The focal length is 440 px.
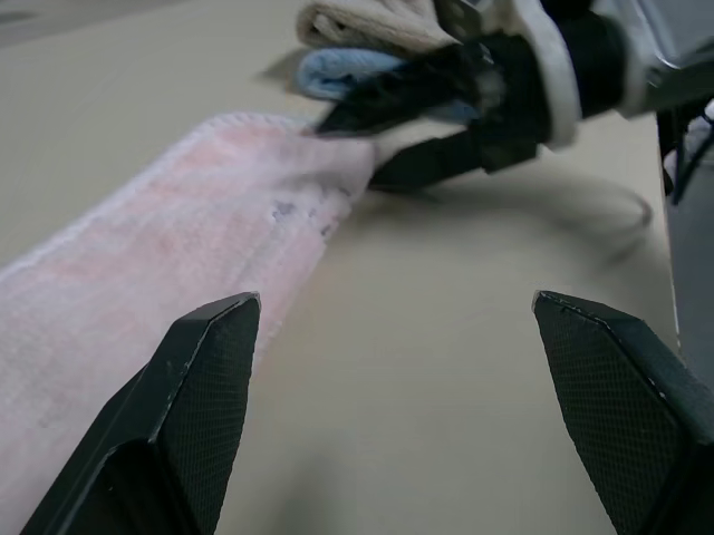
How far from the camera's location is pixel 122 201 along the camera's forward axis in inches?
9.22

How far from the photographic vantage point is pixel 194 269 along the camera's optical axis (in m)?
0.201

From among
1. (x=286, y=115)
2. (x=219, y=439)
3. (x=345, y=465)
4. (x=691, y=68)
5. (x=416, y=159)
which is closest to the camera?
(x=219, y=439)

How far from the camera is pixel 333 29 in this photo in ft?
1.177

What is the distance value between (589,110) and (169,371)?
216 mm

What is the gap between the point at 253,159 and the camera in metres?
0.265

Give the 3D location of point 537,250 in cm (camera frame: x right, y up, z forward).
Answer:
(9.6, 1.0, 23.5)

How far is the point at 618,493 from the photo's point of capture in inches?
2.78

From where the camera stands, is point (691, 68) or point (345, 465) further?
point (691, 68)

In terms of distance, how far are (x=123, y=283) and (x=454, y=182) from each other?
7.56 inches

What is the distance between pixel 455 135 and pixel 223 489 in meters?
0.215

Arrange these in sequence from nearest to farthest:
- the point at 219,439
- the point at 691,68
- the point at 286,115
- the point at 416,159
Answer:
the point at 219,439, the point at 691,68, the point at 416,159, the point at 286,115

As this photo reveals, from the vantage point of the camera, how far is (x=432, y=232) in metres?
0.237

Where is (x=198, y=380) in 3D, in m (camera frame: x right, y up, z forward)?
(-0.025, -0.017, 0.068)

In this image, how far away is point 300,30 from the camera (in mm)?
376

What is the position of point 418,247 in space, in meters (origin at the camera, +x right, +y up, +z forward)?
(0.032, 0.011, 0.227)

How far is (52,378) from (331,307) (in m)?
0.107

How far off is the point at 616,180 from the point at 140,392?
0.318m

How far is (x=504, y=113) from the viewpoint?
19.7 cm

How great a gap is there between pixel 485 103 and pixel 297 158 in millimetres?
119

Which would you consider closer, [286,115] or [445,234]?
[445,234]

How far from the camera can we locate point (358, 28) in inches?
13.77

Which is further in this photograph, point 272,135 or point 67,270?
point 272,135
